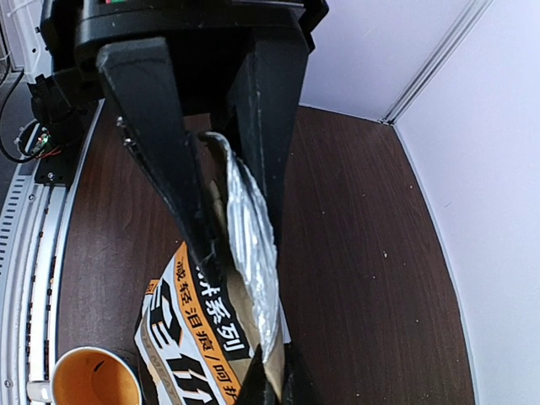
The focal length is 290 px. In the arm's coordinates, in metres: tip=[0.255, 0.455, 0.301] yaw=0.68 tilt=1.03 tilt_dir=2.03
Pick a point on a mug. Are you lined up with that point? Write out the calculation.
Mug: pixel (90, 375)
Where the gripper would land if lowered vertically: (202, 361)
Gap right in the picture ≈ -0.139 m
Gap up in the picture ≈ -0.040 m
Picture right, in the arm's axes = (cos(yaw), sin(yaw)) = (cos(0.68), sin(0.68)) = (0.778, 0.629)
Picture up, in the arm's axes = (-sin(yaw), cos(yaw)) = (-0.629, 0.778)
Move = gap right × picture right + gap up × picture up = -0.139 × (0.778, 0.629) + (-0.040) × (-0.629, 0.778) = (-0.083, -0.119) m
Goal = tip + move = (0.255, 0.455) + (-0.083, -0.119) = (0.172, 0.336) m
Distance to move = √((-0.083)² + (-0.119)²) = 0.145 m
Lined up (within 0.02 m)? 0.145 ≥ 0.02, so no
